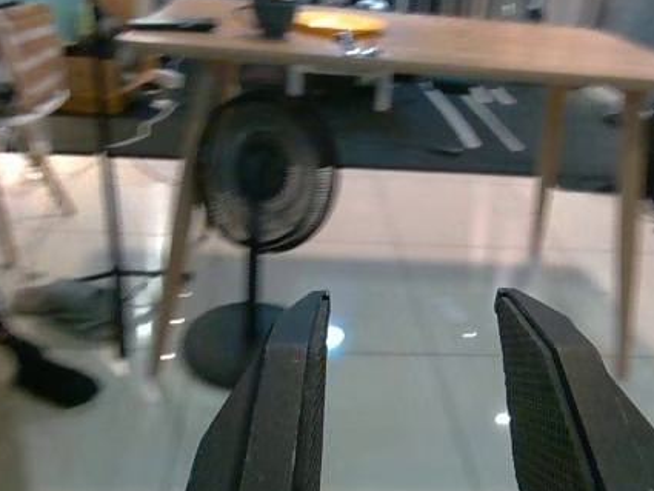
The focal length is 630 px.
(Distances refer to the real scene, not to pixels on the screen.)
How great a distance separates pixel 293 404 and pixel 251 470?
0.011 metres

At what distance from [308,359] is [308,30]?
109.1cm

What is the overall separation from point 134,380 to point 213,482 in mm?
1234

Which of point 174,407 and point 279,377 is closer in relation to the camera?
point 279,377

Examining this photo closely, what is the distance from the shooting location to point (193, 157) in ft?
3.553

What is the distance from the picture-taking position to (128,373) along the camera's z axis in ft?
4.081

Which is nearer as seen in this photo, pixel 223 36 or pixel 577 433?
pixel 577 433

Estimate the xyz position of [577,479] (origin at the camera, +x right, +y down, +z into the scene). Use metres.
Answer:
(0.029, 0.027, 0.071)

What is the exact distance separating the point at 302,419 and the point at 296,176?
3.528ft

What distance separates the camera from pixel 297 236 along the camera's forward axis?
1152 mm

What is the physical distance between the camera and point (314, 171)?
1.160 meters

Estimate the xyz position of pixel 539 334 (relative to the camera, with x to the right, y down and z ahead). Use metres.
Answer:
(0.029, 0.012, 0.086)

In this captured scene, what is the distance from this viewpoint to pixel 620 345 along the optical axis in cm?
129.5

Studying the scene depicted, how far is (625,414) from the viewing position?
0.075 meters

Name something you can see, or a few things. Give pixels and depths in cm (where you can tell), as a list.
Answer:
- long wooden counter (500, 46)
- dark cup (274, 13): 99.2 cm
- black pedestal fan (257, 191): 111.4 cm
- yellow plate (339, 23): 114.5 cm

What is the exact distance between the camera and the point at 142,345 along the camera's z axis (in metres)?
1.327

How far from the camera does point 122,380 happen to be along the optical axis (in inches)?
48.20

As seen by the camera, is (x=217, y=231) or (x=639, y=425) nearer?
(x=639, y=425)
